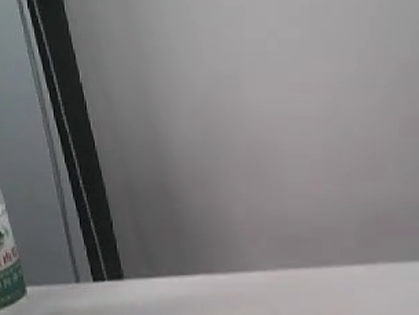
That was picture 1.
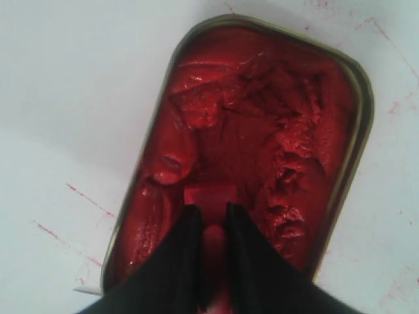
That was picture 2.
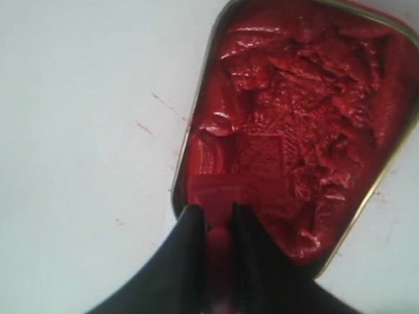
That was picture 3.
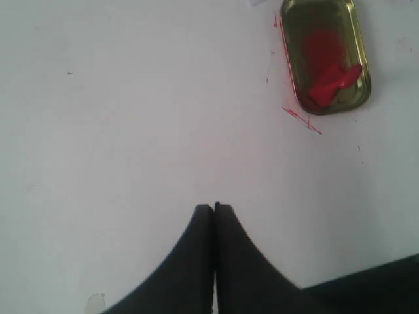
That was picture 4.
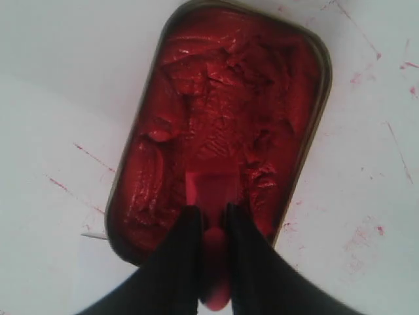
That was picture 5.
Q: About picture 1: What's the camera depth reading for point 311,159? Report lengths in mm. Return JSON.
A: {"estimate_mm": 1107}
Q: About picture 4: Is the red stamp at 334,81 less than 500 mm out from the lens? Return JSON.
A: {"estimate": true}
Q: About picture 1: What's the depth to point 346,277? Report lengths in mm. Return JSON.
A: {"estimate_mm": 723}
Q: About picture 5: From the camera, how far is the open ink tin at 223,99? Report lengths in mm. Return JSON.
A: {"estimate_mm": 162}
